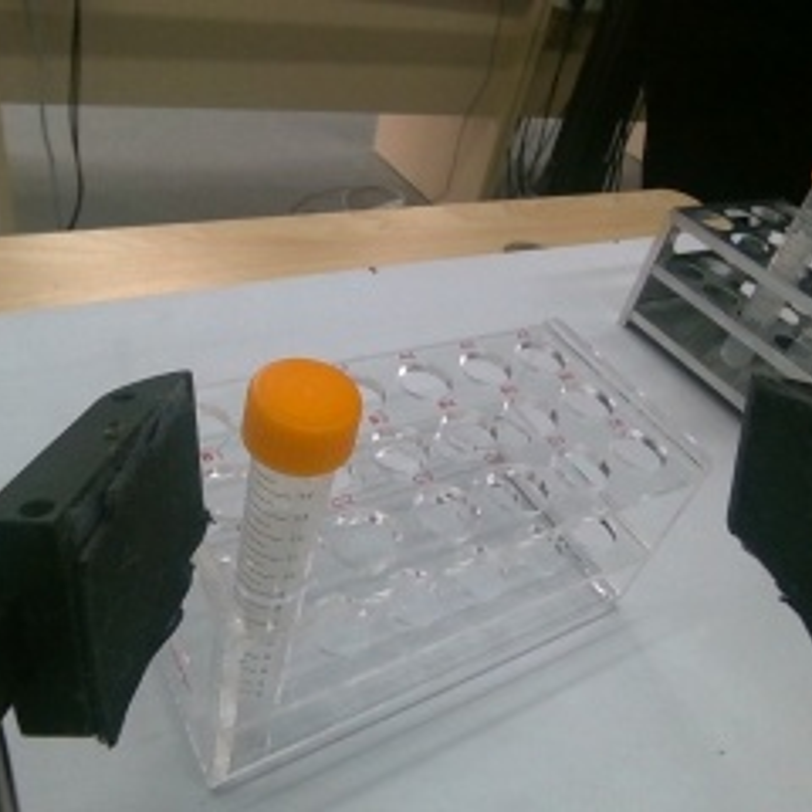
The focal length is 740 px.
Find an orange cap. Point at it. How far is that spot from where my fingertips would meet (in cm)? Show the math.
Where the fingertips would meet: pixel (454, 454), depth ≈ 11.4 cm
Orange cap: pixel (306, 397), depth ≈ 13.0 cm
Forward = object depth − fingertip depth = 13.0 − 11.4 = 1.6 cm
Right of the fingertips ≈ -2.5 cm
Down from the fingertips ≈ -0.9 cm
Total distance = √(forward² + right² + down²) = √(1.6² + (-2.5)² + (-0.9)²) = 3.1 cm
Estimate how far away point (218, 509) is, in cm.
17.2
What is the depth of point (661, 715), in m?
0.236
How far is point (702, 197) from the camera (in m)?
1.411
